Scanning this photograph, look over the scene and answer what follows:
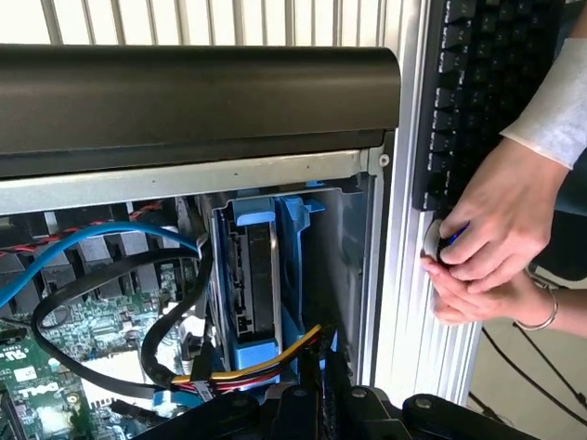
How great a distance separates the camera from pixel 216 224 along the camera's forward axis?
15.2 centimetres

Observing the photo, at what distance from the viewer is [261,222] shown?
159 millimetres

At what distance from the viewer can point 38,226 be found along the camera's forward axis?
16.8cm

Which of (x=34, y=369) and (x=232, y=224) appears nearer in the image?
(x=232, y=224)

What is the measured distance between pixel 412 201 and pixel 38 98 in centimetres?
32.3

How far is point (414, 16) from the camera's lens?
312mm

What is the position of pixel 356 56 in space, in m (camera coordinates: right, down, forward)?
(0.024, -0.062, 0.138)

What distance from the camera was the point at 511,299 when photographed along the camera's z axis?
1.250 ft

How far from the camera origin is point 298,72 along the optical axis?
130 mm

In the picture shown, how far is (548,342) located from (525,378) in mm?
224

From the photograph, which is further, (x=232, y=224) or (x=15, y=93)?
(x=232, y=224)

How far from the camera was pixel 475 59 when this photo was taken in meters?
0.306

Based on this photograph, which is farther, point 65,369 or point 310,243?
point 65,369

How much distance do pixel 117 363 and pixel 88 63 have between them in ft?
0.875

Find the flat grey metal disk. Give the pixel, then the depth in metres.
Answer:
(431, 240), 0.389 metres

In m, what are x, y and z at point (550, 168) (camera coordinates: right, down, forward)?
(0.206, -0.041, 0.290)

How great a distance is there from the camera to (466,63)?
0.305 meters

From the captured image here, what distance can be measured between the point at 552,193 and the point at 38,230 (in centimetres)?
35.5
